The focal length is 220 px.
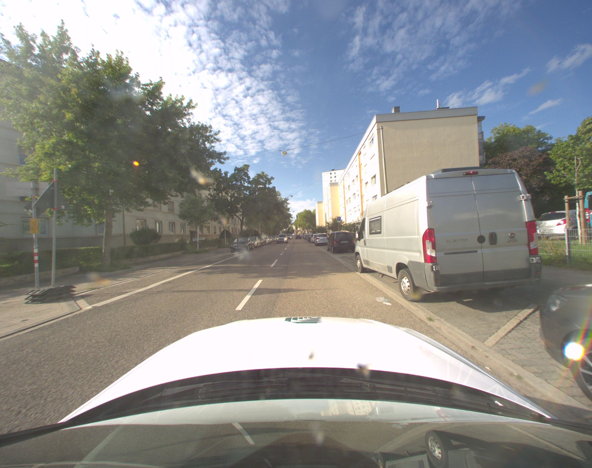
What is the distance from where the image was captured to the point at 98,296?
5805 mm

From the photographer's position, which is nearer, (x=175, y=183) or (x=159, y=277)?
(x=159, y=277)

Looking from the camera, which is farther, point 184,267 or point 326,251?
point 326,251

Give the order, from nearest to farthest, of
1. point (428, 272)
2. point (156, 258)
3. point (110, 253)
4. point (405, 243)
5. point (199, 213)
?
point (428, 272)
point (405, 243)
point (110, 253)
point (156, 258)
point (199, 213)

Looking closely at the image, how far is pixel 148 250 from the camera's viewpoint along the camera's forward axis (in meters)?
16.1

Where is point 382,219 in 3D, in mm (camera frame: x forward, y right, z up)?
(5697, 2117, 329)

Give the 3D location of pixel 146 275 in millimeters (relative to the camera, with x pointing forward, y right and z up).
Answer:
(9837, -6799, -1852)

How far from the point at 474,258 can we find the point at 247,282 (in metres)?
5.87

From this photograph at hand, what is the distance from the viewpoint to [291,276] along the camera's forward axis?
813cm

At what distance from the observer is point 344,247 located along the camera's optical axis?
616 inches

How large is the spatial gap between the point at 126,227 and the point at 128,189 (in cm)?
1722

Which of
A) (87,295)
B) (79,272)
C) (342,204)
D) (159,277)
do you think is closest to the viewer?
(87,295)

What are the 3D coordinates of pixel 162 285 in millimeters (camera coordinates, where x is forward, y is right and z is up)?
(7074, -4386, -1656)

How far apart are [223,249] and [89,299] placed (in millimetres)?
23260

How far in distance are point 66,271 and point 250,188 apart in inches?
1090

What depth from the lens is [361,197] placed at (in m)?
39.0

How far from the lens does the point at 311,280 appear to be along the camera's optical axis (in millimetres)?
7166

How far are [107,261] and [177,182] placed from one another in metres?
5.71

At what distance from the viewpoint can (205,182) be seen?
43.5 ft

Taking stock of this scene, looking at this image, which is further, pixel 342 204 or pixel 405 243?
pixel 342 204

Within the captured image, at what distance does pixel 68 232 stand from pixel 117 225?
165 inches

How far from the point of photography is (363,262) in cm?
788

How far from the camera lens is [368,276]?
24.2 feet
